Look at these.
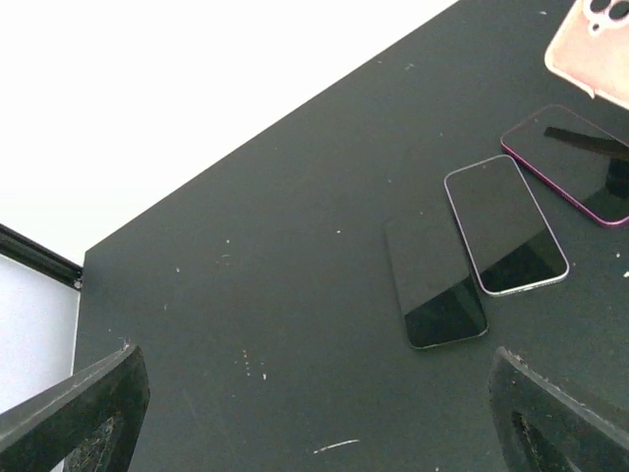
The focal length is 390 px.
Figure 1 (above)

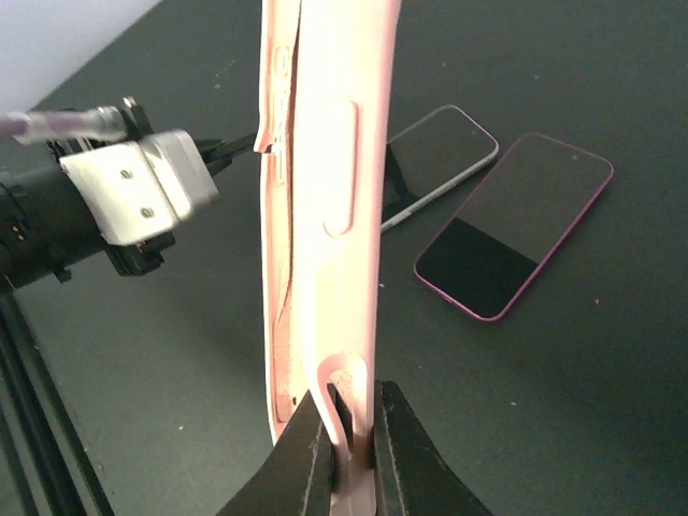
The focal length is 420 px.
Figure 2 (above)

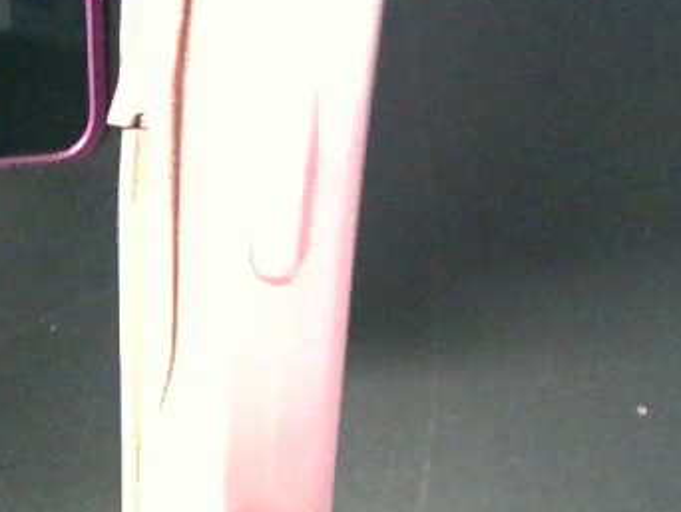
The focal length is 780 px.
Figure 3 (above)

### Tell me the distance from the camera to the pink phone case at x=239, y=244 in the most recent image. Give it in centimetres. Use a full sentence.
The pink phone case at x=239, y=244 in the most recent image has a depth from the camera of 5.9 cm.

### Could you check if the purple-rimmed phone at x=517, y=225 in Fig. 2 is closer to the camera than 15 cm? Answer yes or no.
No

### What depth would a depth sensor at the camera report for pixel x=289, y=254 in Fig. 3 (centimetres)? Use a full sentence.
Along the camera's viewing axis, pixel x=289, y=254 in Fig. 3 is 6.0 cm out.

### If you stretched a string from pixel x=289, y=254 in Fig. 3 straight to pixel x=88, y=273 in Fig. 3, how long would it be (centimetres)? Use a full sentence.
The distance separating pixel x=289, y=254 in Fig. 3 and pixel x=88, y=273 in Fig. 3 is roughly 16.8 cm.

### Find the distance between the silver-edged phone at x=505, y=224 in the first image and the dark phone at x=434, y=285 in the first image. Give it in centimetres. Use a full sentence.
In the real scene, the silver-edged phone at x=505, y=224 in the first image and the dark phone at x=434, y=285 in the first image are separated by 8.7 cm, point to point.

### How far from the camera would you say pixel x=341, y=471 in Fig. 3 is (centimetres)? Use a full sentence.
Pixel x=341, y=471 in Fig. 3 sits 19.5 cm from the camera.

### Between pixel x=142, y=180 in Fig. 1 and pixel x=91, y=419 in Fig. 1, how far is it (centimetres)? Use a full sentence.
The distance of pixel x=91, y=419 in Fig. 1 from pixel x=142, y=180 in Fig. 1 is about 61.6 cm.

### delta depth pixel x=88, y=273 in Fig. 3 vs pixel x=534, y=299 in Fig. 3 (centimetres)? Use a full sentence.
The depth of pixel x=88, y=273 in Fig. 3 exceeds that of pixel x=534, y=299 in Fig. 3 by 2.9 cm.

